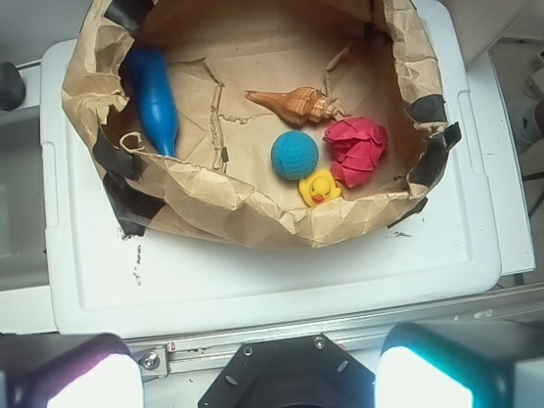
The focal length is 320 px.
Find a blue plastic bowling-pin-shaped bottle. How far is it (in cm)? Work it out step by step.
Position in the image: (155, 98)
Edges: (137, 106), (174, 98)
Size in pixels = √((174 − 137)² + (106 − 98)²) = 38 px
Real size ≈ 3.3 cm
Distance from the camera = focal length × real size ÷ size in pixels = 320 × 3.3 ÷ 38 = 27.8 cm
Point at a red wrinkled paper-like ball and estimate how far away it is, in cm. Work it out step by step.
Position in the image: (355, 147)
Edges: (331, 157), (387, 142)
Size in pixels = √((387 − 331)² + (157 − 142)²) = 58 px
Real size ≈ 4.7 cm
Distance from the camera = focal length × real size ÷ size in pixels = 320 × 4.7 ÷ 58 = 25.9 cm
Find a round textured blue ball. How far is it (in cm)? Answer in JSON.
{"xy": [295, 155], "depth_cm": 27.1}
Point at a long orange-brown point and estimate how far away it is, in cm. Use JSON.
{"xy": [297, 104], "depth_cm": 28.3}
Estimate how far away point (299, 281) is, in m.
0.305
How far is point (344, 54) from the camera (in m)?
0.299
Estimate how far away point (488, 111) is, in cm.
31.7
